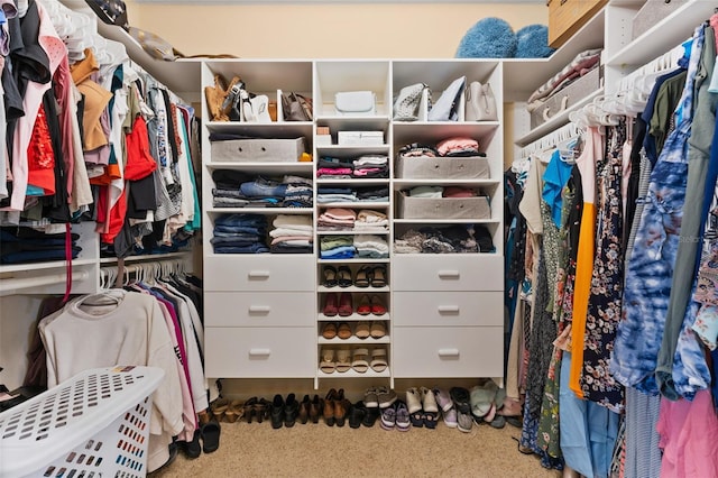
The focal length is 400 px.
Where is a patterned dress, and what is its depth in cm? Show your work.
Pixel: (605, 282)
Edge pixels: (600, 403), (623, 120)
Size in the image = √((623 − 600)² + (403 − 120)²) = 284 px
Physical size ≈ 107.1 cm
Distance from the camera = focal length × physical size ÷ size in the image = 400 × 107.1 ÷ 284 = 150.8 cm
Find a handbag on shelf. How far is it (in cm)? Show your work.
Pixel: (220, 98)
Edge pixels: (215, 120), (221, 75)
Size in the image = √((221 − 215)² + (120 − 75)²) = 45 px
Physical size ≈ 25.7 cm
Distance from the camera = focal length × physical size ÷ size in the image = 400 × 25.7 ÷ 45 = 228.4 cm
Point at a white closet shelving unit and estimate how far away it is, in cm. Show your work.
Pixel: (415, 286)
Edge pixels: (350, 376), (364, 60)
Size in the image = √((364 − 350)² + (376 − 60)²) = 316 px
Physical size ≈ 178.6 cm
Distance from the camera = focal length × physical size ÷ size in the image = 400 × 178.6 ÷ 316 = 226.1 cm
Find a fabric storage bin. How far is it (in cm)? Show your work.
Pixel: (442, 167)
Edge pixels: (396, 167), (488, 167)
Size in the image = 488 − 396 = 92 px
Physical size ≈ 52.1 cm
Distance from the camera = focal length × physical size ÷ size in the image = 400 × 52.1 ÷ 92 = 226.5 cm
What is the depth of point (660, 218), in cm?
129.2
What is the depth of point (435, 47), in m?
2.601
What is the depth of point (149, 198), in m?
1.758
